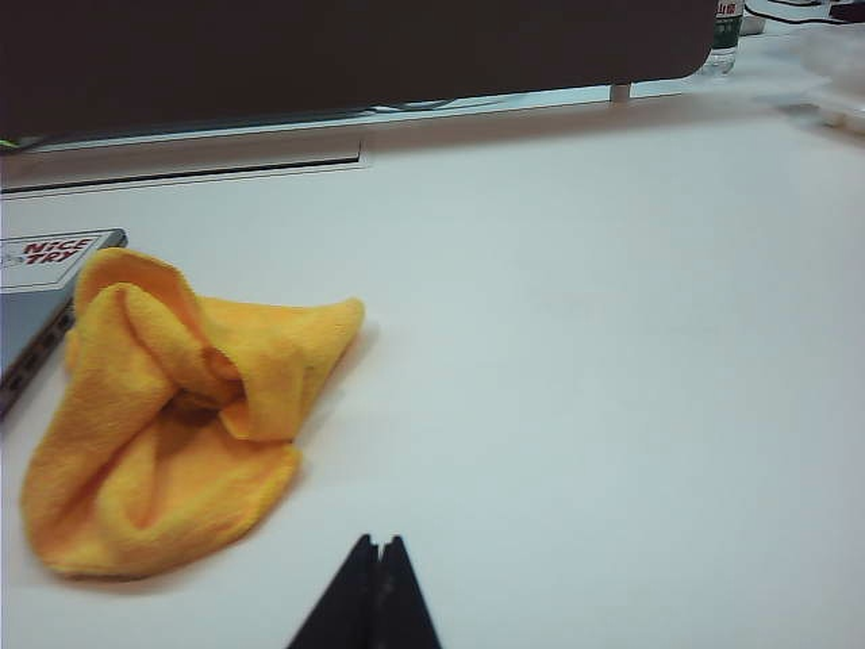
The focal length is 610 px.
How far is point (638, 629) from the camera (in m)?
0.217
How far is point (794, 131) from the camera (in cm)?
61.8
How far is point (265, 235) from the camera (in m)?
0.501
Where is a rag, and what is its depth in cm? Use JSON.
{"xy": [177, 407], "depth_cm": 30.6}
